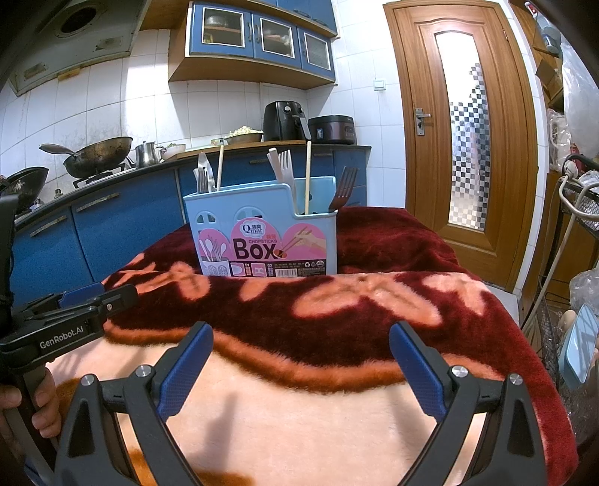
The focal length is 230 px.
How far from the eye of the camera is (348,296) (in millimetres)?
223

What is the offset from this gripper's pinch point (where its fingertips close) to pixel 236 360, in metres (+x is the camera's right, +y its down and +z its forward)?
(-0.049, 0.040, 0.028)

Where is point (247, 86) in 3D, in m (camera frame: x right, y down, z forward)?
(-0.343, -1.129, 1.156)

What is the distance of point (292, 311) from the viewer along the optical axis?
20.8 cm

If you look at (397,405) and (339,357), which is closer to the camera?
(397,405)

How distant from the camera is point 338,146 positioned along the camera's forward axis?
1154 millimetres

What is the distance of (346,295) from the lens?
22.5cm

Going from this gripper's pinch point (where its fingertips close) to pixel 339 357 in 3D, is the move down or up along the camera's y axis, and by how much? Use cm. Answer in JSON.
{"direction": "down", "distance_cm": 3.4}

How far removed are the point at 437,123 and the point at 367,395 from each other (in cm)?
147.1

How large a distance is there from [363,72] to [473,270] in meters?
1.51

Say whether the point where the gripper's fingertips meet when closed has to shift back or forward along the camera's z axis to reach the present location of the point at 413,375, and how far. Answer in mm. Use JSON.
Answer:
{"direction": "back", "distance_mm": 49}

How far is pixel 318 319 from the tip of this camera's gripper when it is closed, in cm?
7.0

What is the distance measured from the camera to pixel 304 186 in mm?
289

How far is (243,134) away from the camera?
3.175 feet

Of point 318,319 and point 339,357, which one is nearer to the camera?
point 339,357

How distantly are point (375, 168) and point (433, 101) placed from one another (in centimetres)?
63.5

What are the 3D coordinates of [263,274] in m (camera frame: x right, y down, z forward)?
(-0.045, 0.018, 0.280)

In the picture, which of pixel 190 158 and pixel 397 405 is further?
pixel 190 158

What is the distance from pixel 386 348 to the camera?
155 millimetres

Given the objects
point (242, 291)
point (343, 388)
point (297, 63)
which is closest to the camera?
point (343, 388)

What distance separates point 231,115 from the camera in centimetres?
116.0

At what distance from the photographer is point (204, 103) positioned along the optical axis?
39.99 inches

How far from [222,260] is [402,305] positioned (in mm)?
216

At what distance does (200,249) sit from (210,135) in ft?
3.80

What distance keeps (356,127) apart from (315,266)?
1.50 m

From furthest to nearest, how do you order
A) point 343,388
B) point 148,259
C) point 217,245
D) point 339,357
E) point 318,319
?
point 148,259
point 217,245
point 318,319
point 339,357
point 343,388

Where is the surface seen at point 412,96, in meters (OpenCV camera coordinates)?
(0.687, -0.999, 1.014)
